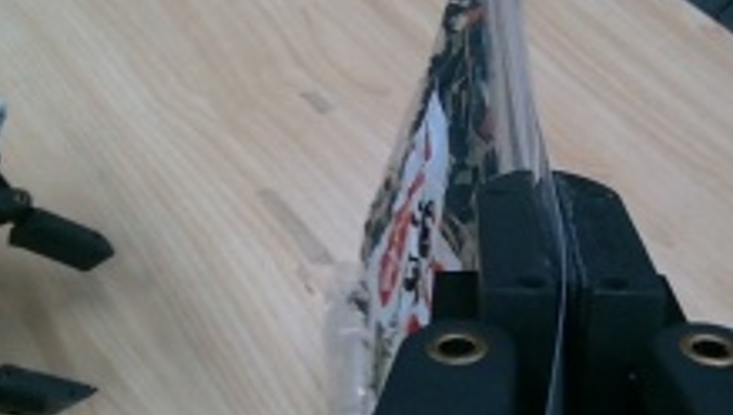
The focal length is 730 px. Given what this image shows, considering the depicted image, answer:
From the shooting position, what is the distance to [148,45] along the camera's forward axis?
0.484 metres

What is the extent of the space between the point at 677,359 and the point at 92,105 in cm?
44.0

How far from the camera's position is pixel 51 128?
17.59 inches

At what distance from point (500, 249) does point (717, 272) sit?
33.7 centimetres

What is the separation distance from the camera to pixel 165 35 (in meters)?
0.490

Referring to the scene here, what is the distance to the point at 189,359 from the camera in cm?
36.0

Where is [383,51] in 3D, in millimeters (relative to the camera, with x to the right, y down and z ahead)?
(12, -101, 477)

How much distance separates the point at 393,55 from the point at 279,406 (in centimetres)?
23.8

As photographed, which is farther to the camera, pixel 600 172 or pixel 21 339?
pixel 600 172

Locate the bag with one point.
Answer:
(446, 165)

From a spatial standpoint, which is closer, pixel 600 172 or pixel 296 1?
pixel 600 172

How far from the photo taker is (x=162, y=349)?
0.364 meters

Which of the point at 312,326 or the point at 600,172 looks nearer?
the point at 312,326

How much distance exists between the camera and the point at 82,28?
0.495 m

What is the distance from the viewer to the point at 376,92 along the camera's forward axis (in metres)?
0.458

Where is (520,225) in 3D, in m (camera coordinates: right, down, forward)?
(0.020, 0.002, 0.092)

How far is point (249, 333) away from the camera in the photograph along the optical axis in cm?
36.7
